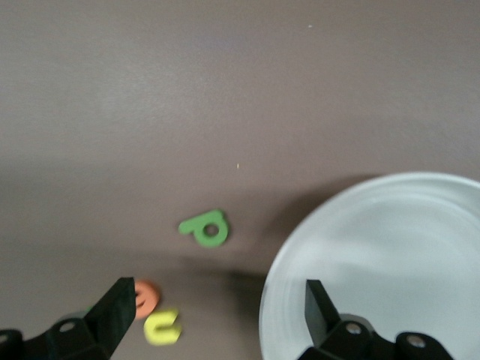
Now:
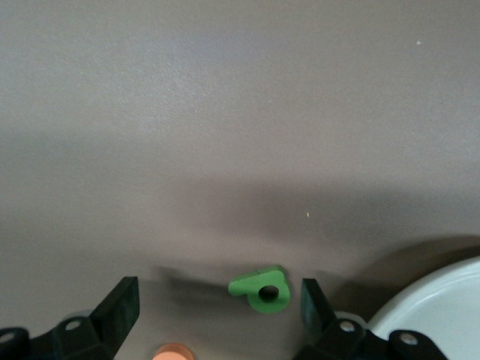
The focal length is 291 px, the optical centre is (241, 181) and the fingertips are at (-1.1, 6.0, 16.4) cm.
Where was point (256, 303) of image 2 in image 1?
[202, 239]
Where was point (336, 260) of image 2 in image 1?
[261, 203]
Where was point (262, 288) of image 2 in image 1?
[205, 225]
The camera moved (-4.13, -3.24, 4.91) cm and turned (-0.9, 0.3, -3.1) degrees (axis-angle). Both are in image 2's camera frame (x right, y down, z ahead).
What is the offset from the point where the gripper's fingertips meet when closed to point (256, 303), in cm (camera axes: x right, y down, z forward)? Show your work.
Same point in image 1: (202, 239)
Lens distortion: small
Corrected for the turn = (202, 239) rotated by (0.9, -0.3, 3.1) degrees = (198, 232)
Parallax in y = 232 - 303 = -71 px
Pixels from centre = 232 - 181 = 51 px
Depth = (focal length * move down - pixels from centre * move ahead) / parallax = (291 * (-3.24) - 51 * 4.91) / (-71) = (-942.84 - 250.41) / (-71) = -1193.25 / (-71) = 16.8 cm
Right of the camera = (x - centre x) * depth / focal length = (256 - 241) * 16.8 / 291 = 0.9 cm
Down from the camera = (y - centre y) * depth / focal length = (303 - 181) * 16.8 / 291 = 7.0 cm
Offset = (right, down, depth) - fingertips = (0.9, 7.0, 16.8) - (-1.1, 6.0, 16.4) = (2.0, 1.0, 0.4) cm
Between the fingers? maybe
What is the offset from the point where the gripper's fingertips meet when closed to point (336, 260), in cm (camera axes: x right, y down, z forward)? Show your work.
Same point in image 1: (261, 203)
Lens distortion: small
Corrected for the turn = (261, 203) rotated by (0.9, -0.3, 3.1) degrees = (258, 199)
Parallax in x = 258 - 336 = -78 px
Pixels from centre = 258 - 241 = 17 px
Depth = (focal length * move right - pixels from centre * move ahead) / parallax = (291 * (-4.13) - 17 * 4.91) / (-78) = (-1201.83 - 83.47) / (-78) = -1285.3 / (-78) = 16.5 cm
Right of the camera = (x - centre x) * depth / focal length = (336 - 241) * 16.5 / 291 = 5.4 cm
Down from the camera = (y - centre y) * depth / focal length = (260 - 181) * 16.5 / 291 = 4.5 cm
Offset = (right, down, depth) - fingertips = (5.4, 4.5, 16.5) - (-1.1, 6.0, 16.4) = (6.5, -1.5, 0.1) cm
Between the fingers? no
